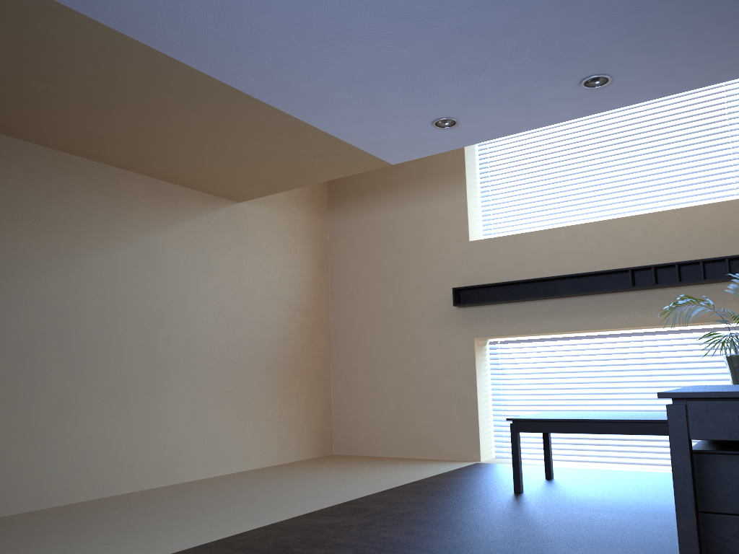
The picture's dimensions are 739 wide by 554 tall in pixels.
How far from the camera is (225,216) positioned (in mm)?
7187

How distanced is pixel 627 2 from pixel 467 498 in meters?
3.64

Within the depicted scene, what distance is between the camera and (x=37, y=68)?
4.15 meters

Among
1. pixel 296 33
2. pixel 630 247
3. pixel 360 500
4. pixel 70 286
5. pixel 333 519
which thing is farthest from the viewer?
pixel 630 247

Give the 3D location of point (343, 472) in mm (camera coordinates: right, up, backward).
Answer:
(-275, -1869, -6676)

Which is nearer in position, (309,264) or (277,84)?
(277,84)

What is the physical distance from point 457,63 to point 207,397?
426 cm

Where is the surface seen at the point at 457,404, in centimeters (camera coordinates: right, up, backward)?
(103, -128, -743)

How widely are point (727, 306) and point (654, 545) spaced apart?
327cm

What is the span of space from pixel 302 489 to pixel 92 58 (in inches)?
151

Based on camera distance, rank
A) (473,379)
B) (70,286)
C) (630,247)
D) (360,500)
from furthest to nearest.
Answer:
(473,379) > (630,247) > (70,286) > (360,500)

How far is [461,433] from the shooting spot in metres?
7.37

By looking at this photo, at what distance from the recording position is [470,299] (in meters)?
7.44

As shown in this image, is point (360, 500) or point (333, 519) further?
point (360, 500)

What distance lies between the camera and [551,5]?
11.9 feet

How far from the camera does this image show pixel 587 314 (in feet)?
22.0

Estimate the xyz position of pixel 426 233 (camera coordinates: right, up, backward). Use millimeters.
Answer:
(698, 746, -7883)

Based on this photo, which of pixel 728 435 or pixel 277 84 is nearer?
pixel 728 435

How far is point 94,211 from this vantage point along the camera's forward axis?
584 cm

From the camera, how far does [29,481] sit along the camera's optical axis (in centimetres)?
512

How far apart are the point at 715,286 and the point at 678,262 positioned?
1.35 ft

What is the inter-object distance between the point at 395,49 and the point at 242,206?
3.79 metres

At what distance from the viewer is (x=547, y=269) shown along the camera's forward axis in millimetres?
6984
